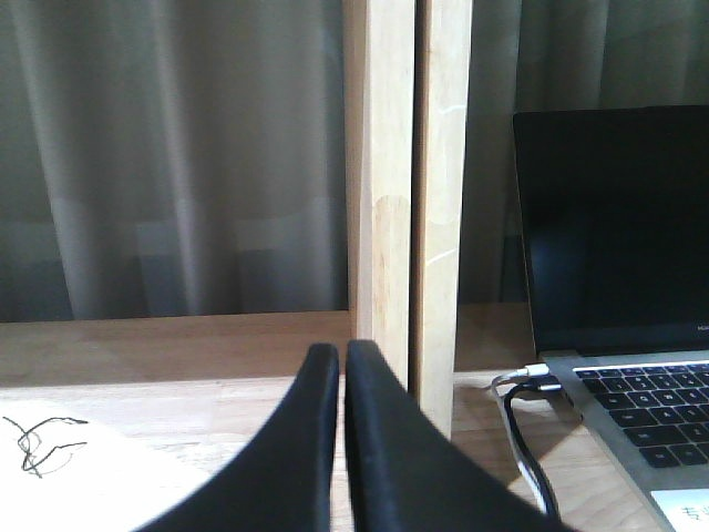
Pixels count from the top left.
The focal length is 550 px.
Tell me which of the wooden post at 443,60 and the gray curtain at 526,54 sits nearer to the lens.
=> The wooden post is in front.
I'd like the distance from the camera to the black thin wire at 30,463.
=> The black thin wire at 30,463 sits about 37.5 cm away.
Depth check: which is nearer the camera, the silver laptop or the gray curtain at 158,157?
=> The silver laptop is closest.
